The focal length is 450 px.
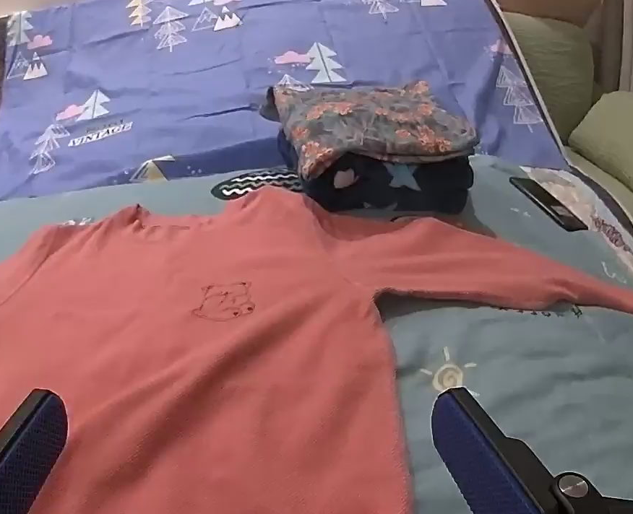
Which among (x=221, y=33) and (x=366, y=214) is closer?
(x=366, y=214)

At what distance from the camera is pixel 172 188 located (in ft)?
1.888

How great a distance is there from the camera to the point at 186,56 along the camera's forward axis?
39.72 inches

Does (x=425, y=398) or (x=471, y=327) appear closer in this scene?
(x=425, y=398)

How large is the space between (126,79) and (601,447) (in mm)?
1160

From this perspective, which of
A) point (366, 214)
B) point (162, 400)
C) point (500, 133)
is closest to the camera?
point (162, 400)

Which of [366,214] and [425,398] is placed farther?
[366,214]

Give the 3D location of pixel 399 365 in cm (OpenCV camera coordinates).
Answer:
(5.8, 7.4, 29.9)

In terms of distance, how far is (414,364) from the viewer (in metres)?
0.298

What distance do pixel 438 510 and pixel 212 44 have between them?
1.107m

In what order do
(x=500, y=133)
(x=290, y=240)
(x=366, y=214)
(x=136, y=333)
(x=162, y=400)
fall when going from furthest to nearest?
(x=500, y=133) → (x=366, y=214) → (x=290, y=240) → (x=136, y=333) → (x=162, y=400)

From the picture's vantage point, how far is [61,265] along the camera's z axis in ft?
1.320

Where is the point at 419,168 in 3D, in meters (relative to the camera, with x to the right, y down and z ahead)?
(0.114, -0.096, 0.473)

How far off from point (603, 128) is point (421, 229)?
95.7cm

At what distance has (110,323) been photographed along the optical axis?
328 mm

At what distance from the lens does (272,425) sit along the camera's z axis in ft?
0.816

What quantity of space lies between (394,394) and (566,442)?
121mm

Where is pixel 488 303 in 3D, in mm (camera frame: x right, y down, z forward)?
(145, 38, 354)

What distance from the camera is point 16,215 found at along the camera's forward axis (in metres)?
0.569

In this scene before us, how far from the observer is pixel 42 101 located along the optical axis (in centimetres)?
97.6

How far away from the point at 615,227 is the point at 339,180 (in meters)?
0.543

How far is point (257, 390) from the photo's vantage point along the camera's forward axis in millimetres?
270

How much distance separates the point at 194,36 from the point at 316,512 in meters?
1.136
